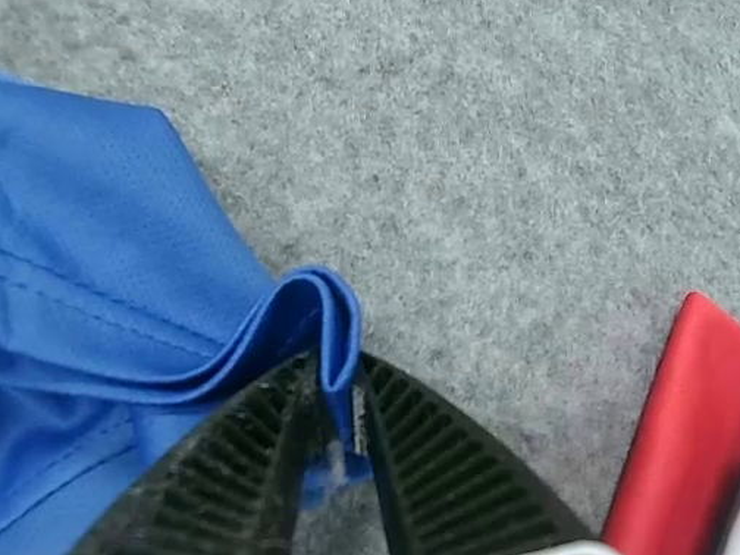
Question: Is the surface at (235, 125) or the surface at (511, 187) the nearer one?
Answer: surface at (235, 125)

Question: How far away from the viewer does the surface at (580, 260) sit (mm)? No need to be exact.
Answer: 205

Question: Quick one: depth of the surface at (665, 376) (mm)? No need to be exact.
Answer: 196

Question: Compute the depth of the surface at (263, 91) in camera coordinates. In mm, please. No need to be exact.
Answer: 180

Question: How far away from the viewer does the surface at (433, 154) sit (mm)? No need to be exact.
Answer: 195

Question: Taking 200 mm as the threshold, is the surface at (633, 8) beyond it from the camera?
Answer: Yes

